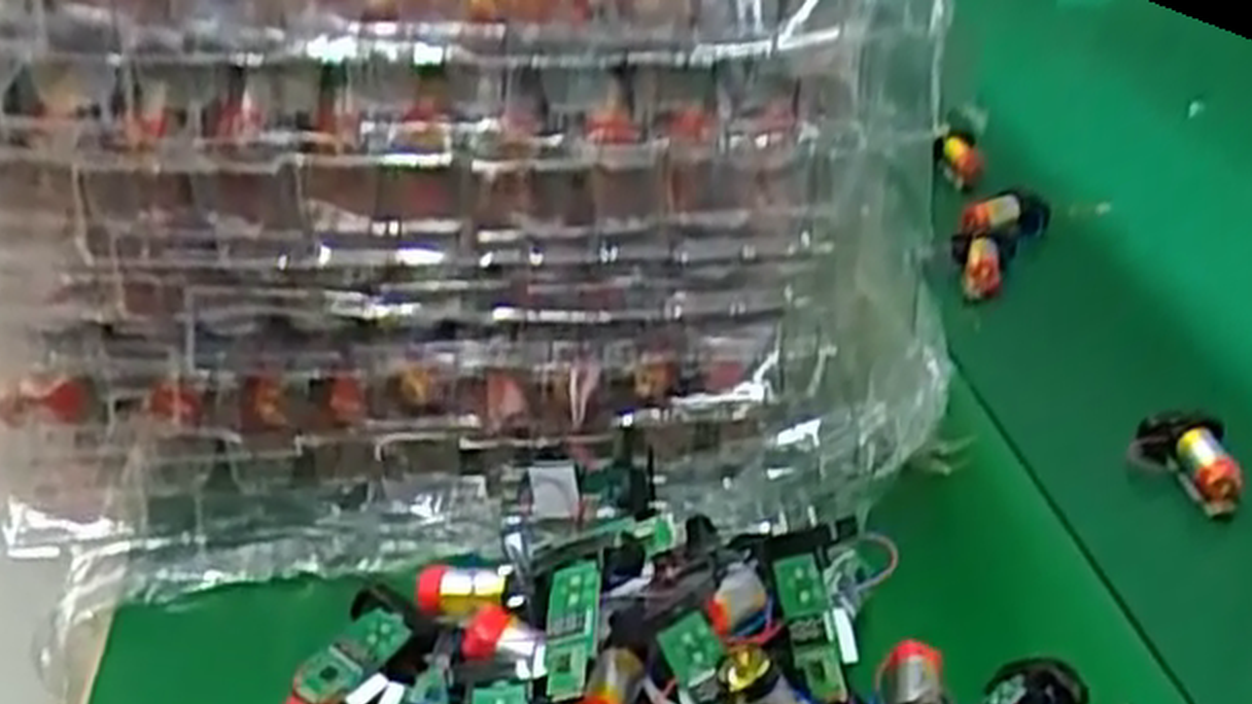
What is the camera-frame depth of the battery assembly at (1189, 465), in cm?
51.3
